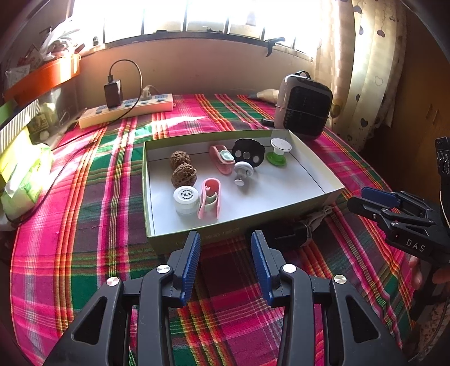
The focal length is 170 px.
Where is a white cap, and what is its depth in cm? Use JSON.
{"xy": [186, 197], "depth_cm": 17.2}
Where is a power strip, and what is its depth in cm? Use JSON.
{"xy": [163, 102], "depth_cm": 34.8}
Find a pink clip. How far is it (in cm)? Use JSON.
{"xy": [210, 201], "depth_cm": 18.4}
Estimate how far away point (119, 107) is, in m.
0.322
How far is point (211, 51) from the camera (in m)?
0.432
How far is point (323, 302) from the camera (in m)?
0.060
